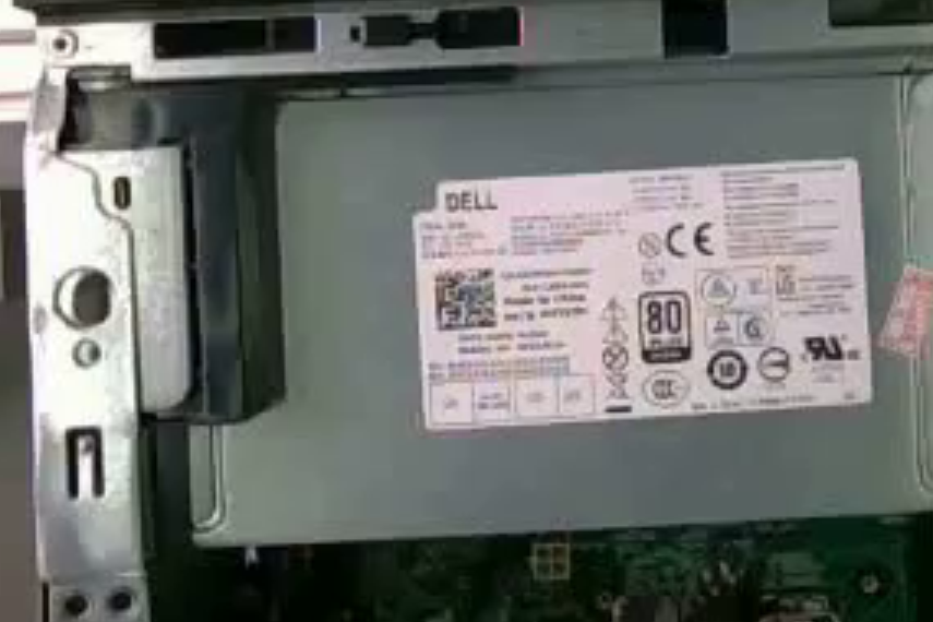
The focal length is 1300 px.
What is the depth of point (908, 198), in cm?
22.4
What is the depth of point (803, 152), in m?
0.224
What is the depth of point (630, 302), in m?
0.223
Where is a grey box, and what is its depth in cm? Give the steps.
Position in the image: (345, 459)
Edge pixels: (558, 79), (580, 527)
Size in pixels = sqrt((580 - 558)**2 + (527 - 79)**2) = 449 px
True size ~ 7.7 cm
Distance = focal length * true size / size in pixels = 1300 * 7.7 / 449 = 22.3 cm
